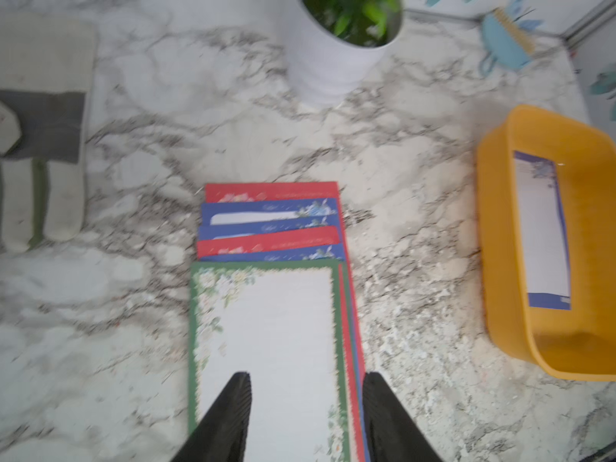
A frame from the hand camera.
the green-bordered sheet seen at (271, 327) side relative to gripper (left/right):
left
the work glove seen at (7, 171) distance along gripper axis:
185 mm
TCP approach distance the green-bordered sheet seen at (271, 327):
152 mm
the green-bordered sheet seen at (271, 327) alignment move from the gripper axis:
36 mm to the left, then 129 mm down
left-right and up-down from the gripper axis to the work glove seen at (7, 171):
285 mm to the left, then 27 mm up
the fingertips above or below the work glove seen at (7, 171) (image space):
below
